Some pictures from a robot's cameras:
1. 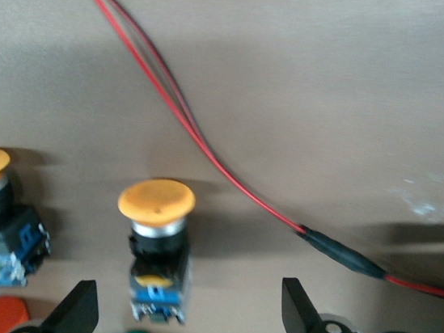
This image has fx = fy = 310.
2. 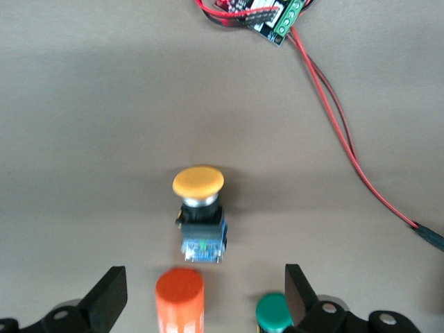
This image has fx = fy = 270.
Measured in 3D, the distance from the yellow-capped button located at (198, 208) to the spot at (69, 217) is 0.138m.
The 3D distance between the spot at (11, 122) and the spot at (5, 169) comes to 0.048m.
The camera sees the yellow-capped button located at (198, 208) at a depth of 0.209m.
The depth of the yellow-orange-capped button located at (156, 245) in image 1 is 0.163m.
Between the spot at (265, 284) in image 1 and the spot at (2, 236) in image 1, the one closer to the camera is the spot at (2, 236) in image 1.
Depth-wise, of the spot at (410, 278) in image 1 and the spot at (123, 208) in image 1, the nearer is the spot at (123, 208) in image 1.
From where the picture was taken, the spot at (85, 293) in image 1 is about 0.135m away.
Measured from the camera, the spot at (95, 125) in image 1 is 0.169m away.
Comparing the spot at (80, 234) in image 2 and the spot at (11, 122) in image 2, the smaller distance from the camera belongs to the spot at (11, 122) in image 2.
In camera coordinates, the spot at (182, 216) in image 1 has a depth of 0.163m.
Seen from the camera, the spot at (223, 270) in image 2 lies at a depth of 0.273m.
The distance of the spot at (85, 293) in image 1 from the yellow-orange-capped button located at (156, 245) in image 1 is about 0.041m.
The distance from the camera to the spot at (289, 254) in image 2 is 0.256m.
